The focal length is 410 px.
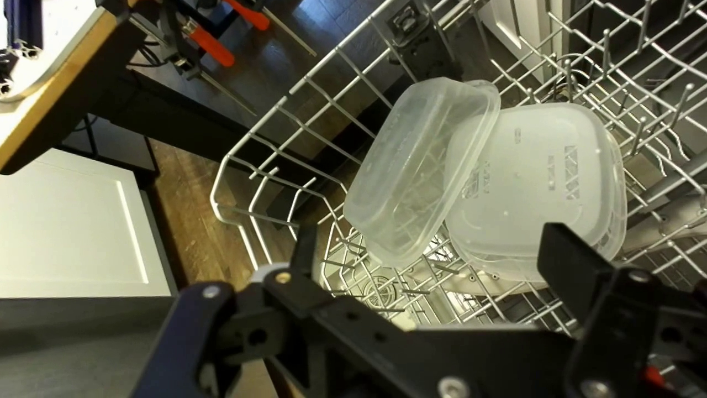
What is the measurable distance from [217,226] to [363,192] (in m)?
1.080

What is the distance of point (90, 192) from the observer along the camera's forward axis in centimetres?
124.7

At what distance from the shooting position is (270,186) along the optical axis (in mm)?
1355

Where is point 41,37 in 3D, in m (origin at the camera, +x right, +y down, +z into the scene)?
(-0.388, -0.200, 0.499)

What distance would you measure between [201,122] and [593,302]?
724 millimetres

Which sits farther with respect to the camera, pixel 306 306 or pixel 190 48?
pixel 190 48

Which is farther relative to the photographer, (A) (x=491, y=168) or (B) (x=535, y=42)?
(B) (x=535, y=42)

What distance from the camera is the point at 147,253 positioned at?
130.4cm

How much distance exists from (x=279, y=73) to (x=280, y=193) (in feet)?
1.693

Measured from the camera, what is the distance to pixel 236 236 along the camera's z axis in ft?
4.379

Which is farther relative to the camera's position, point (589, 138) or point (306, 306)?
point (589, 138)

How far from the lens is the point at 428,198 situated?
0.409 metres

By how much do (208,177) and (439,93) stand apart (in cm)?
123.1

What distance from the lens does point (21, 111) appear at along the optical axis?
51.2cm

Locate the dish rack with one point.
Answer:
(288,99)

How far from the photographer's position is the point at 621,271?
122 mm

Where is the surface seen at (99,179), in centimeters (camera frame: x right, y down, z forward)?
(-82.9, -6.5, 130.9)

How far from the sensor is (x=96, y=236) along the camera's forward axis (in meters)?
1.170

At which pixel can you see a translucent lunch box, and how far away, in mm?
(409, 172), 401 mm
